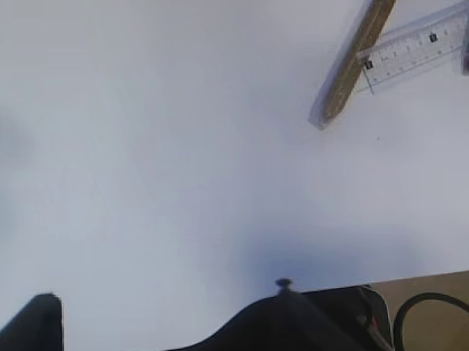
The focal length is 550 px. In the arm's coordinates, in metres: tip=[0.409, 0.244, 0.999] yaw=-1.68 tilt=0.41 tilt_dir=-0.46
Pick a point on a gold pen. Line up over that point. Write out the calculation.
Gold pen: pixel (382, 5)
Spot straight below the gripper: (106, 242)
Offset right in the picture ≈ 0.181 m
Offset up in the picture ≈ 0.159 m
Picture right, in the arm's axes = (cos(yaw), sin(yaw)) = (cos(-1.68), sin(-1.68)) = (-0.109, -0.994)
Picture up, in the arm's axes = (-sin(yaw), cos(yaw)) = (0.994, -0.109)
Move = offset right * picture right + offset up * picture up = 0.181 * (-0.109, -0.994) + 0.159 * (0.994, -0.109) = (0.138, -0.197) m
Goal = tip + move = (0.409, 0.244) + (0.138, -0.197) = (0.547, 0.047) m
Length of the move = sqrt(0.138^2 + (-0.197)^2) = 0.241 m
Lined up before the move (within 0.02 m)? 0.241 >= 0.02, so no
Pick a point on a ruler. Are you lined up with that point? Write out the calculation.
Ruler: pixel (407, 52)
Spot straight below the gripper: (106, 242)
Offset right in the picture ≈ 0.205 m
Offset up in the picture ≈ 0.131 m
Picture right, in the arm's axes = (cos(yaw), sin(yaw)) = (cos(-1.68), sin(-1.68)) = (-0.109, -0.994)
Picture up, in the arm's axes = (-sin(yaw), cos(yaw)) = (0.994, -0.109)
Move = offset right * picture right + offset up * picture up = 0.205 * (-0.109, -0.994) + 0.131 * (0.994, -0.109) = (0.108, -0.218) m
Goal = tip + move = (0.409, 0.244) + (0.108, -0.218) = (0.517, 0.026) m
Length of the move = sqrt(0.108^2 + (-0.218)^2) = 0.243 m
Lined up (within 0.02 m)? 0.243 >= 0.02, so no
